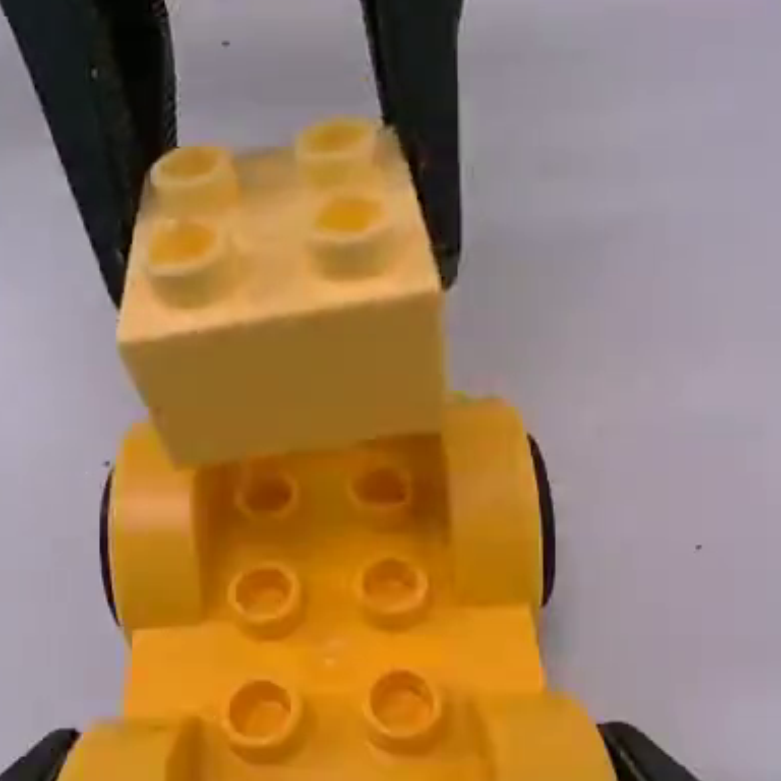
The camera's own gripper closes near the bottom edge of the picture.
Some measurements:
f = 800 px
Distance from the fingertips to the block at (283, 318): five centimetres.
